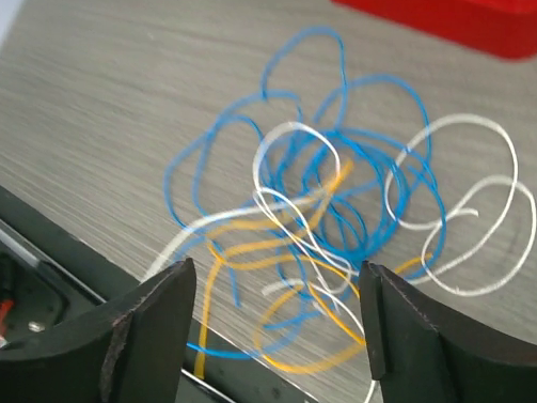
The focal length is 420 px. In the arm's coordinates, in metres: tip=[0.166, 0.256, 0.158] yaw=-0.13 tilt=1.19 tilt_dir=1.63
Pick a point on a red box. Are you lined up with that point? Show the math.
Red box: at (508, 27)
Going straight down, the gripper lands at: (377, 307)
Offset right in the image ≈ 0.097 m
Offset up in the image ≈ 0.156 m
Image right, in the arm's axes = (cos(yaw), sin(yaw)) = (cos(-0.13), sin(-0.13)) = (0.992, -0.130)
Image up, in the arm's axes = (-sin(yaw), cos(yaw)) = (0.130, 0.992)
Move = offset right × image right + offset up × image up = 0.097 × (0.992, -0.130) + 0.156 × (0.130, 0.992) = (0.117, 0.142) m
Goal = tip + move = (0.166, 0.256) + (0.117, 0.142) = (0.283, 0.398) m
Length of the move = √(0.117² + 0.142²) = 0.184 m
Lined up (within 0.02 m)? 0.184 ≥ 0.02, so no
